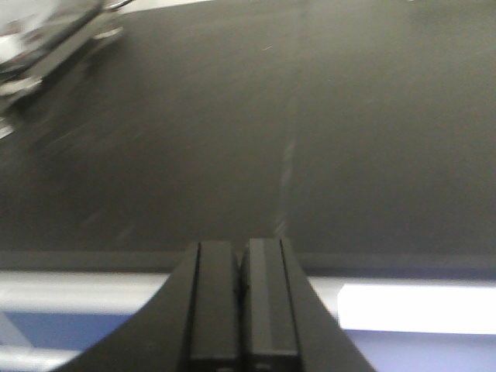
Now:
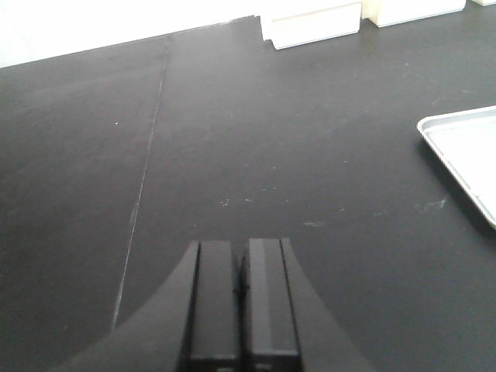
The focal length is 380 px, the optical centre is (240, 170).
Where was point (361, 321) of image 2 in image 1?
[484, 174]
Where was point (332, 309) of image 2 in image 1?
[459, 168]
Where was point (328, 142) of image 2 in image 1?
[462, 68]
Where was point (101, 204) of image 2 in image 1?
[263, 98]
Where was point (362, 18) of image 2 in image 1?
out of view
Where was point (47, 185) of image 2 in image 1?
[218, 84]
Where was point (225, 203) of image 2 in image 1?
[367, 102]
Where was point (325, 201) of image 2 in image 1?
[457, 105]
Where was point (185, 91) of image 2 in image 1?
[325, 29]
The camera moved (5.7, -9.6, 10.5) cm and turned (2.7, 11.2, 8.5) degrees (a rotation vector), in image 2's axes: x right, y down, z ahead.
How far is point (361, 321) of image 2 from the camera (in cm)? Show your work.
Same point in image 1: (484, 174)
Lens distortion: small
Without the rotation = (484, 174) rotated by (-2.7, -11.2, -8.5) degrees = (389, 163)
Parallax in y = 163 - 321 = -158 px
Pixels from centre = 163 - 170 = -7 px
Depth = (focal length * move down - pixels from centre * move ahead) / parallax = (380 * (-9.6) - (-7) * 10.5) / (-158) = (-3648 - (-73.5)) / (-158) = -3574.5 / (-158) = 22.6 cm
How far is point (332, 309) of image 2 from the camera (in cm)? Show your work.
Same point in image 1: (459, 168)
Lens distortion: small
Without the rotation = (459, 168) rotated by (-2.7, -11.2, -8.5) degrees = (368, 161)
Parallax in y = 161 - 309 = -148 px
Pixels from centre = 161 - 170 = -9 px
Depth = (focal length * move down - pixels from centre * move ahead) / parallax = (380 * (-9.6) - (-9) * 10.5) / (-148) = (-3648 - (-94.5)) / (-148) = -3553.5 / (-148) = 24.0 cm
